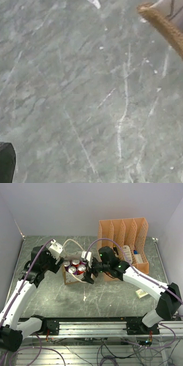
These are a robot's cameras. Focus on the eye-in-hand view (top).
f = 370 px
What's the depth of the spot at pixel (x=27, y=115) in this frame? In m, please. 0.468 metres
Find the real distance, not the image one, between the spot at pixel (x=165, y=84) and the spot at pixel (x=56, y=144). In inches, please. 5.8 inches
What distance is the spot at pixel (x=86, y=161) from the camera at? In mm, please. 419 millimetres
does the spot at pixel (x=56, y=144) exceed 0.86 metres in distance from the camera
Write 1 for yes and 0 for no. 0
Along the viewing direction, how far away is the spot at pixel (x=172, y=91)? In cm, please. 38.7 centimetres
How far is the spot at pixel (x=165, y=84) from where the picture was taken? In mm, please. 392 millimetres
